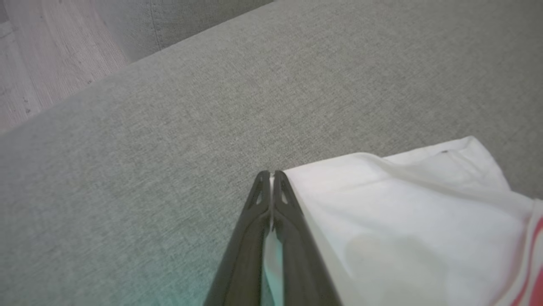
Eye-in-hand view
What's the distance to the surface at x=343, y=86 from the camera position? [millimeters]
Approximately 128 mm.

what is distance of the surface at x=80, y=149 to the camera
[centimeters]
Approximately 11.2 cm.

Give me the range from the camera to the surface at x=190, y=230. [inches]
Approximately 3.9 in.

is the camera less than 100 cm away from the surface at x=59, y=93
Yes.

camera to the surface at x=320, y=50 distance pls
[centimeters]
Approximately 13.7 cm.

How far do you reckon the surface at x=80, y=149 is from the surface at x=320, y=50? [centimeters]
Approximately 15.7 cm.

